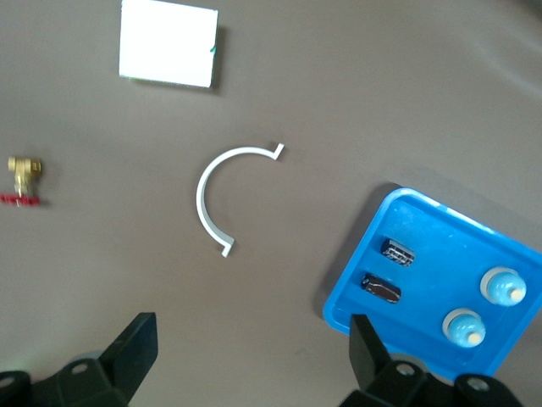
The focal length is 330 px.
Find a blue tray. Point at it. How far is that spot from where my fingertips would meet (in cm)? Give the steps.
Where the fingertips would meet: at (253, 331), depth ≈ 16.4 cm
Blue tray: at (456, 249), depth ≈ 55.5 cm
Forward = object depth − fingertip depth = 55.5 − 16.4 = 39.1 cm
Right of the fingertips ≈ 32.1 cm
Down from the fingertips ≈ 1.0 cm
Distance = √(forward² + right² + down²) = √(39.1² + 32.1² + 1.0²) = 50.6 cm
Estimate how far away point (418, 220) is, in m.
0.55
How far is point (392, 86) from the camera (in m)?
0.50
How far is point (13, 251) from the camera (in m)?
0.55
